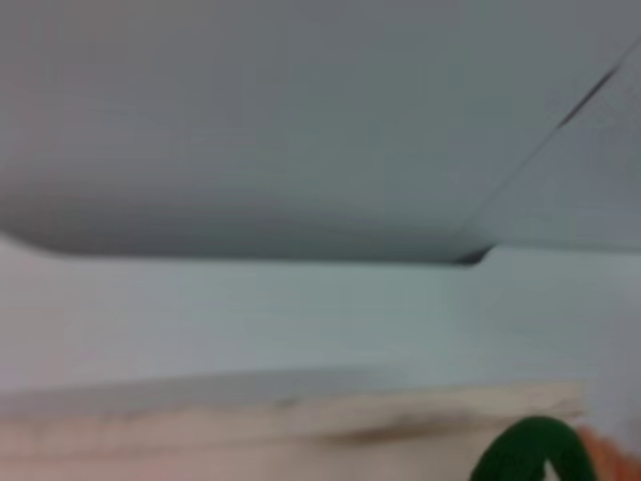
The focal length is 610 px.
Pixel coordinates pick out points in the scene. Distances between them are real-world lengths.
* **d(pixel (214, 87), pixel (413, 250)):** 27 cm
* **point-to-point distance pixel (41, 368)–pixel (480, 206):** 33 cm
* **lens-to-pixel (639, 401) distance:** 55 cm
